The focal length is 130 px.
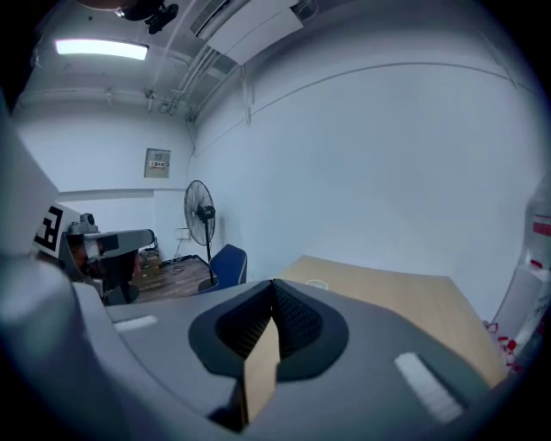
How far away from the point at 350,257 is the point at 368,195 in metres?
0.411

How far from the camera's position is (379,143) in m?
0.593

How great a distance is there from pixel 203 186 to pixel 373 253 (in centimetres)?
170.4

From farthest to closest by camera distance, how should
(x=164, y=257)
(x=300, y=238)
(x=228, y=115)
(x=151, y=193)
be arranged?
(x=164, y=257)
(x=151, y=193)
(x=228, y=115)
(x=300, y=238)

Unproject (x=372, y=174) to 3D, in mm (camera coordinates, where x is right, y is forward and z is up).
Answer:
(604, 647, 250)

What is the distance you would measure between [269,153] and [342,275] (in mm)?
1115

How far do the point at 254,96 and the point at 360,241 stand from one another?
1.836 meters

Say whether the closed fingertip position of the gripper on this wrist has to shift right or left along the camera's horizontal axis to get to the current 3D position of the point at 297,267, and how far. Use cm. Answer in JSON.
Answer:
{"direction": "right", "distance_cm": 16.9}

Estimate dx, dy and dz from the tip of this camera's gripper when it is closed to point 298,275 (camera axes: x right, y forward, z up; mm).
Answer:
(157, 576, -276)

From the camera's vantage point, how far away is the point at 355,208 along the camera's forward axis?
2.390 ft

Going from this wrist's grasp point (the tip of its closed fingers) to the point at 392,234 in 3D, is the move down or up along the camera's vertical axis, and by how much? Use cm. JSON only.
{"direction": "down", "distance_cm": 5.5}

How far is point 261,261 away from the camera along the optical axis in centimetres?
128.0

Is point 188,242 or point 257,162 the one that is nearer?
point 257,162

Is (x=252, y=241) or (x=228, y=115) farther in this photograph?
(x=228, y=115)

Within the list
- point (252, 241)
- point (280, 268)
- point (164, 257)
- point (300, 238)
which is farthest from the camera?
point (164, 257)

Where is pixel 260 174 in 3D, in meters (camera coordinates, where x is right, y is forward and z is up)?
(-0.105, 1.220, 0.402)

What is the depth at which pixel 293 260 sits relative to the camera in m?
1.043

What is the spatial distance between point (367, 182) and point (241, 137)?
4.493 ft

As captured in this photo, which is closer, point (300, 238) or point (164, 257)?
point (300, 238)

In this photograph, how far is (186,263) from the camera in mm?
2340

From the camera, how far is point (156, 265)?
1.941 meters

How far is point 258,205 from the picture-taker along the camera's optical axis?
4.111 ft

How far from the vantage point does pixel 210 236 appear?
1534 mm

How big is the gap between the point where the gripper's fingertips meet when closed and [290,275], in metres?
0.656

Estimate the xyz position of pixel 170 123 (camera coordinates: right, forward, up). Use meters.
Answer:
(-2.116, 1.989, 1.952)

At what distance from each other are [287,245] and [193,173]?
2371mm

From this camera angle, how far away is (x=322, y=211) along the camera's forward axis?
0.871 m
